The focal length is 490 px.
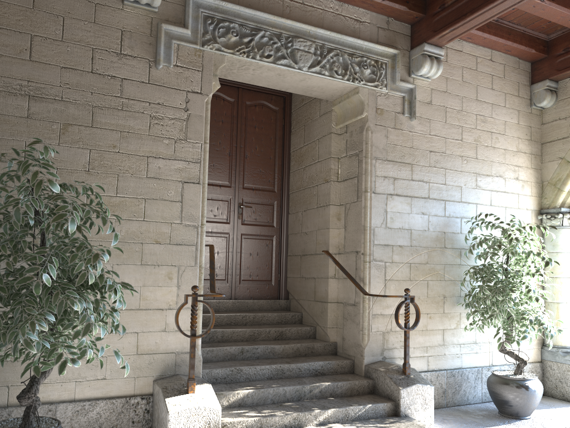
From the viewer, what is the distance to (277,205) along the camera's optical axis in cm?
481

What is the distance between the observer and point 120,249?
245 cm

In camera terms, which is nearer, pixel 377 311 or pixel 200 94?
pixel 200 94

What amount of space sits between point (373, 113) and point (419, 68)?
0.54 meters

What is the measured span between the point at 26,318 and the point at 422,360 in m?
3.02

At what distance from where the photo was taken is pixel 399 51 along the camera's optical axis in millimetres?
3987

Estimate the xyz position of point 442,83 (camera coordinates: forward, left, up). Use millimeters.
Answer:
(4248, -1359, 1322)

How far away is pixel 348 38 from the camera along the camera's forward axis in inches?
149

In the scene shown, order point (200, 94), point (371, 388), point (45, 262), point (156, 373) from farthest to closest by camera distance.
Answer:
point (371, 388)
point (200, 94)
point (156, 373)
point (45, 262)

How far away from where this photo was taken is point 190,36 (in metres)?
3.25

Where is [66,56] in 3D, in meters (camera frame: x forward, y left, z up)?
(2.92, 1.29, 1.07)

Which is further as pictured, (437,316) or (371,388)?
(437,316)

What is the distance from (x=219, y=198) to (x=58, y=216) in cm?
255

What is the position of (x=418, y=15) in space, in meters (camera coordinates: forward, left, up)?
(3.95, -1.07, 1.77)

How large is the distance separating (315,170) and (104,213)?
7.78 feet

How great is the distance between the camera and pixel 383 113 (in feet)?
12.9

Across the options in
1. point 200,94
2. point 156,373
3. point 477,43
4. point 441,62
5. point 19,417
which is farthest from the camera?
point 477,43

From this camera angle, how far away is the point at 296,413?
305 cm

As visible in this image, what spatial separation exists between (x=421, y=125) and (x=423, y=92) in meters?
0.28

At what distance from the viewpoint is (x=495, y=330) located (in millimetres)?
4374

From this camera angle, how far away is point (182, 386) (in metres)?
2.87

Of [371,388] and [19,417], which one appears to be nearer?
[19,417]

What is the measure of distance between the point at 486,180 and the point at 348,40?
1773 mm
